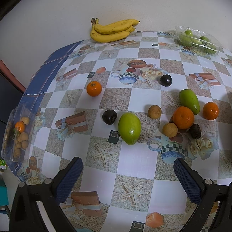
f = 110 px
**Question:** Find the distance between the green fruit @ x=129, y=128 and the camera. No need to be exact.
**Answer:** Approximately 17 cm

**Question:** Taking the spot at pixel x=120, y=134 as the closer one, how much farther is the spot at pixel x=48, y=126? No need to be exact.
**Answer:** Approximately 9 cm

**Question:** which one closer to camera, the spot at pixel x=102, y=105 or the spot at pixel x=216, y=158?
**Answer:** The spot at pixel x=216, y=158

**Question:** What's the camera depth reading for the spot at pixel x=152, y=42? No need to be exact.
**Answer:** Approximately 33 cm

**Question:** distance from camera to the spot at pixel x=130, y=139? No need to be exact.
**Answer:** Approximately 17 cm

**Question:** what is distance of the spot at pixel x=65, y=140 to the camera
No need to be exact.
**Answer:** Approximately 23 cm

